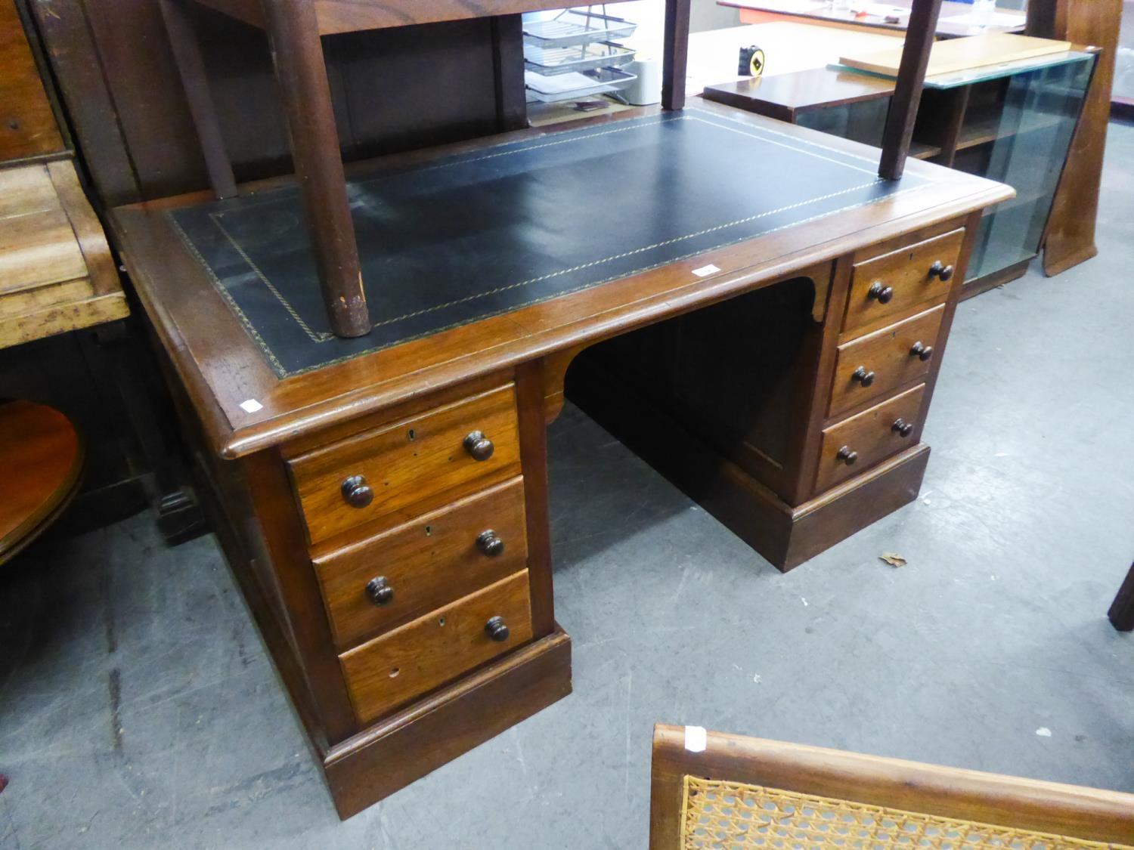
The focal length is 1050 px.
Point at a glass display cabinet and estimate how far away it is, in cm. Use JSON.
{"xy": [956, 134], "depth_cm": 274.5}
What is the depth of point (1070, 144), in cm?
314.0
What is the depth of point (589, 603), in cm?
207.1
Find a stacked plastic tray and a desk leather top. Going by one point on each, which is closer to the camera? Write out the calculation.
Stacked plastic tray: pixel (576, 56), depth: about 237.4 cm
Desk leather top: pixel (517, 228), depth: about 174.7 cm
Depths: 174.7 < 237.4
Closer to the camera: desk leather top
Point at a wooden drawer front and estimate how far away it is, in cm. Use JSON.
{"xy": [408, 464], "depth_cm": 146.8}
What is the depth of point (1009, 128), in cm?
299.3
